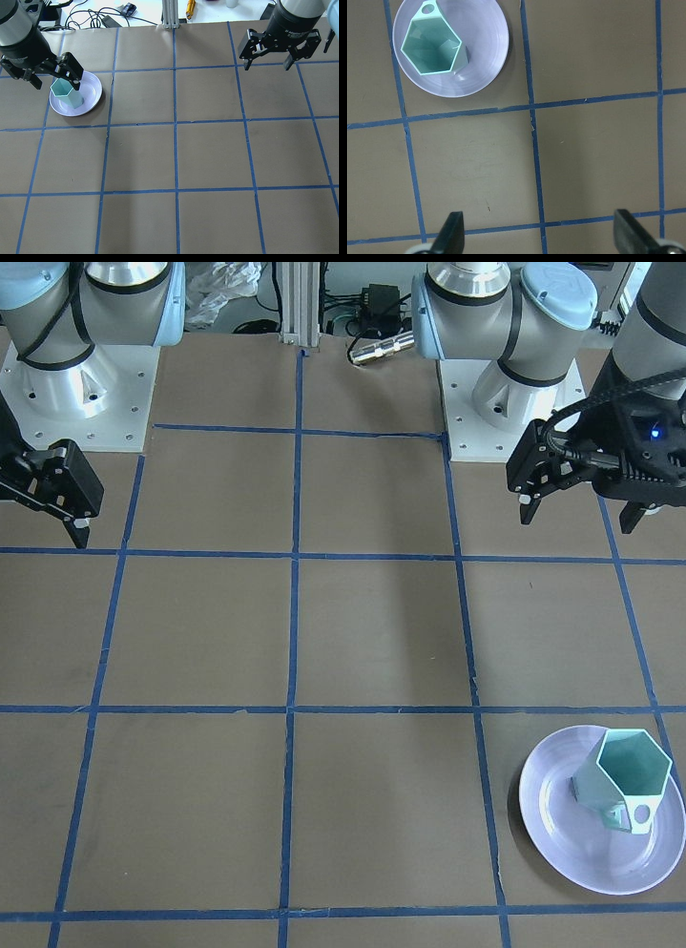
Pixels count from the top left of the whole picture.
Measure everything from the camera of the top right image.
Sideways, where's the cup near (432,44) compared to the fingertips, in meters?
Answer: Left: 0.162 meters.
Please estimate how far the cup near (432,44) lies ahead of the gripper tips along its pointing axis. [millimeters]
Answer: Approximately 286 millimeters.
